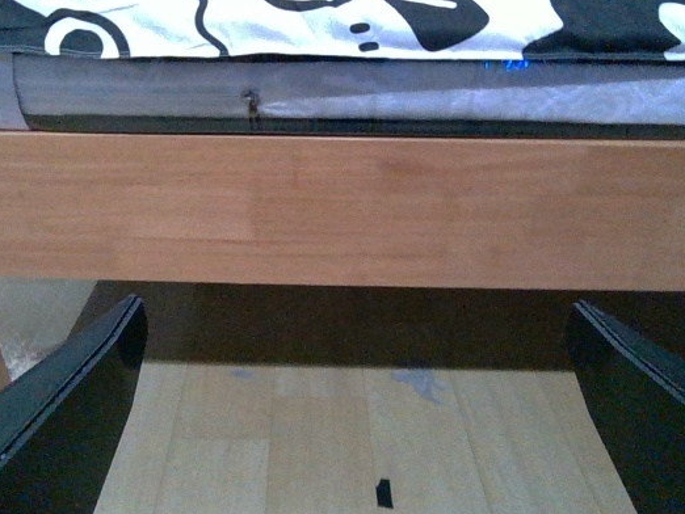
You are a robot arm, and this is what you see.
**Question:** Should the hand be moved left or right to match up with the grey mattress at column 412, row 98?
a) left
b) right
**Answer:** b) right

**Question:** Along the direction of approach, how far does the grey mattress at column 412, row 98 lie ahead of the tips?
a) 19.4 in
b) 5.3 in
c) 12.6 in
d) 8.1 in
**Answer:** c) 12.6 in

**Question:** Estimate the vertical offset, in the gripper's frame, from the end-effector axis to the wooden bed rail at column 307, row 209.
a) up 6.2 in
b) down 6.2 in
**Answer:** b) down 6.2 in

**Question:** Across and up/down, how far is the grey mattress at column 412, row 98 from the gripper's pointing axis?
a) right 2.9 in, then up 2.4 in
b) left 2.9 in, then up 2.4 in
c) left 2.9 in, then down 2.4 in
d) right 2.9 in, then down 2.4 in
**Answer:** d) right 2.9 in, then down 2.4 in

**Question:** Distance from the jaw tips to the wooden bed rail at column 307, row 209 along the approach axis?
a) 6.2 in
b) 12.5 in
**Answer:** b) 12.5 in

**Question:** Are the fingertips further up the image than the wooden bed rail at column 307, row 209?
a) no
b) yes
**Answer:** a) no

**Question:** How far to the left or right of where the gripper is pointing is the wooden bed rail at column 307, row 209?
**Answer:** Left 0.3 in.

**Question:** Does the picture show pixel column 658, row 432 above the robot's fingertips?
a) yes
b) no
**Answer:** b) no

